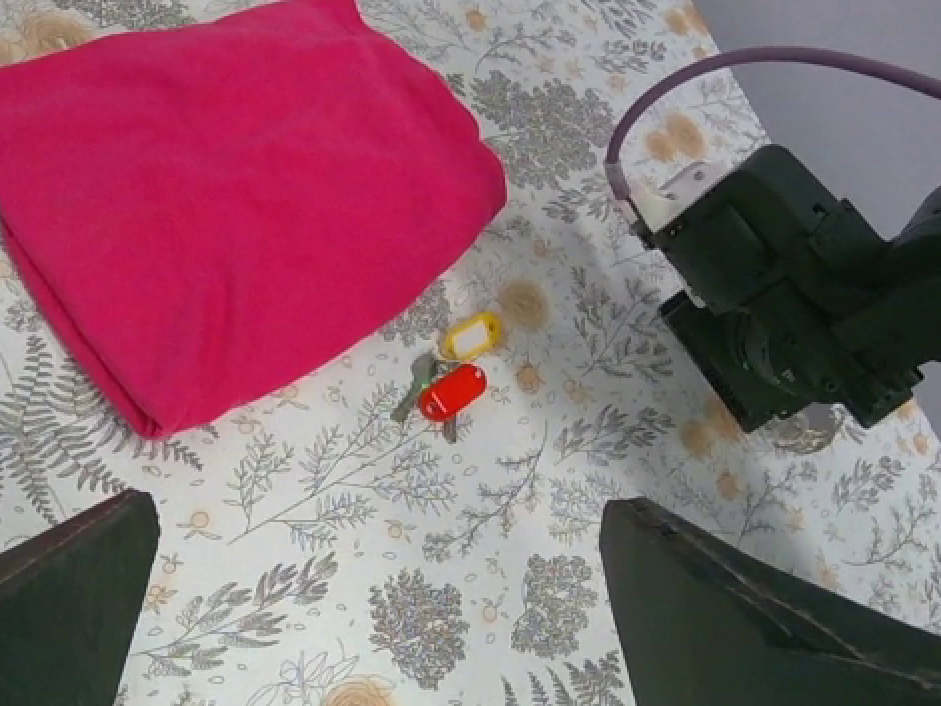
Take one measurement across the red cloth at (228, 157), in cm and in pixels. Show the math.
True span ≈ 21.8 cm
Opposite edges: (162, 30), (331, 356)
Span in the image = sqrt((331 - 162)^2 + (356 - 30)^2) = 367 px
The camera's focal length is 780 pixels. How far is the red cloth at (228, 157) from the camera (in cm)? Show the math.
Depth = focal length * true span / span in the image = 780 * 21.8 / 367 = 46.3 cm
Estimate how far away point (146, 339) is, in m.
0.39
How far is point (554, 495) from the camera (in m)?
0.48
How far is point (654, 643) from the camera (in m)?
0.12
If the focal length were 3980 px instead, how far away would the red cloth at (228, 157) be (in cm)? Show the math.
Depth = focal length * true span / span in the image = 3980 * 21.8 / 367 = 236.4 cm
